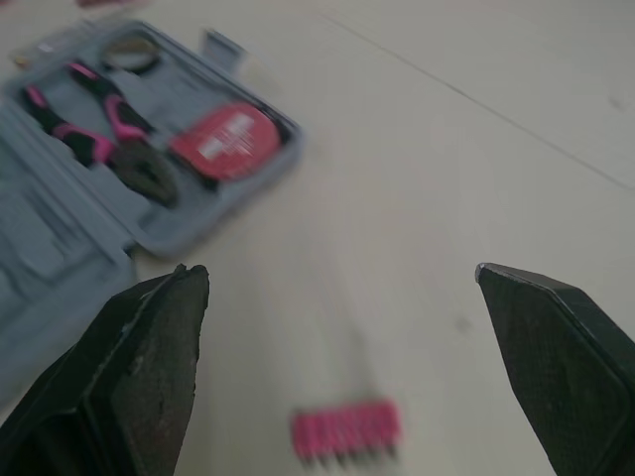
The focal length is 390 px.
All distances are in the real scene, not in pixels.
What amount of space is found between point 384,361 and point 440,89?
0.673ft

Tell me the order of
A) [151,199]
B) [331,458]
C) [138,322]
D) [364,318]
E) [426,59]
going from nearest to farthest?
1. [138,322]
2. [331,458]
3. [364,318]
4. [151,199]
5. [426,59]

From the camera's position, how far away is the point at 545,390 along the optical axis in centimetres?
7.2

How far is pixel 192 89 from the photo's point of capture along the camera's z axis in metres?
0.286

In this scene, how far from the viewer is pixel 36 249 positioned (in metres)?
0.220

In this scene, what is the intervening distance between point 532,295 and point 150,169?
232 millimetres

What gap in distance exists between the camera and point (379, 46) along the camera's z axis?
0.314m

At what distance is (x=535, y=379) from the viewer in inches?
2.98

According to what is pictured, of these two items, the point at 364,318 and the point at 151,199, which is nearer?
the point at 364,318

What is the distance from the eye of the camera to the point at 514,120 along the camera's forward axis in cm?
26.9

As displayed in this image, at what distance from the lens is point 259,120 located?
24.8 cm

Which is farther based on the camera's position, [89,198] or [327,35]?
[327,35]

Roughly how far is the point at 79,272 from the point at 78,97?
0.152 meters

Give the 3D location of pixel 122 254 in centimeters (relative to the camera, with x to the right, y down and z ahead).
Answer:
(-10.7, 0.8, 21.3)

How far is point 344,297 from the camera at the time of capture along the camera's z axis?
21.0 cm

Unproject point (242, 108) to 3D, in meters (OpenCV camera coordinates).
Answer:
(-0.049, -0.085, 0.252)

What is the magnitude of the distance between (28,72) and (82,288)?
0.194 metres

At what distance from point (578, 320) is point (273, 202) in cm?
19.6

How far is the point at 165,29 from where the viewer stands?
33.7cm

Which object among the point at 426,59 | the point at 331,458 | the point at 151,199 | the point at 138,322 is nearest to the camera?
the point at 138,322

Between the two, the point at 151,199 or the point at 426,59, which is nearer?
the point at 151,199

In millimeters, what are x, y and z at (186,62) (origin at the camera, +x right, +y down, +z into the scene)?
(-100, -135, 295)

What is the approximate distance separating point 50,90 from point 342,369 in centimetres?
29.5
